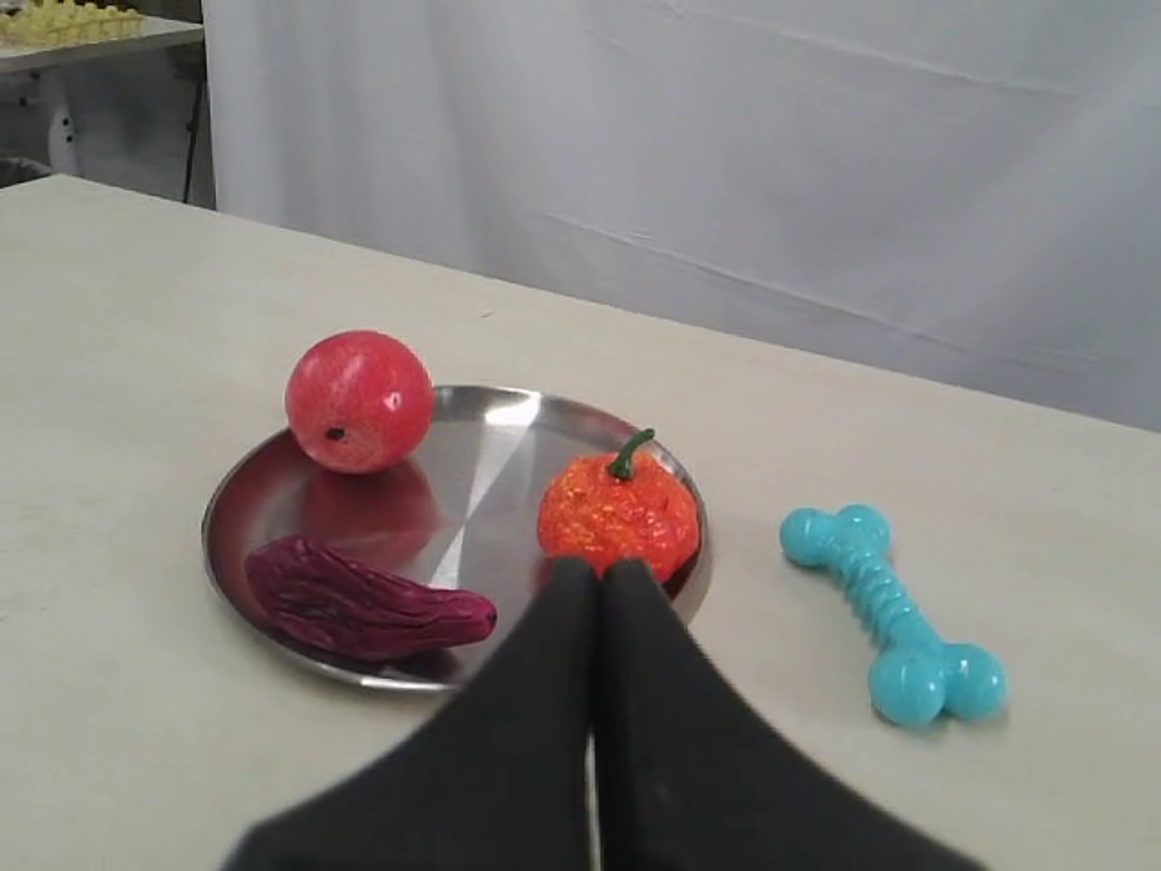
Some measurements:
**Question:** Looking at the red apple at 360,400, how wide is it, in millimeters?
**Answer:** 81 millimeters

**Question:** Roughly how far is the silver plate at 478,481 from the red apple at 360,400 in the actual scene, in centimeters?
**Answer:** 8.6 centimeters

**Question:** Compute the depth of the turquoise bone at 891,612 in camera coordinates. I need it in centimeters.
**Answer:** 41.6 centimeters

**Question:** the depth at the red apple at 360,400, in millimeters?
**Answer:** 482 millimeters

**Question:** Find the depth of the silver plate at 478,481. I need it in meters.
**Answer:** 0.524 meters

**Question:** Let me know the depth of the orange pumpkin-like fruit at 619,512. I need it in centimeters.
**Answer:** 43.0 centimeters

